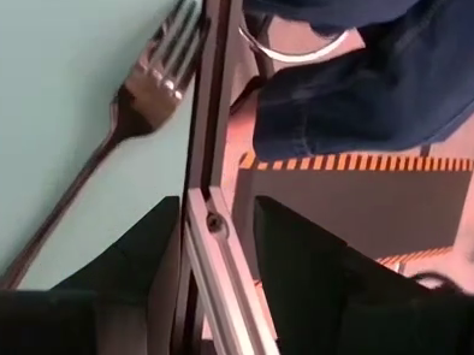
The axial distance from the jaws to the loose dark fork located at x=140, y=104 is 7 centimeters.
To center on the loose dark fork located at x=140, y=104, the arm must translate left.
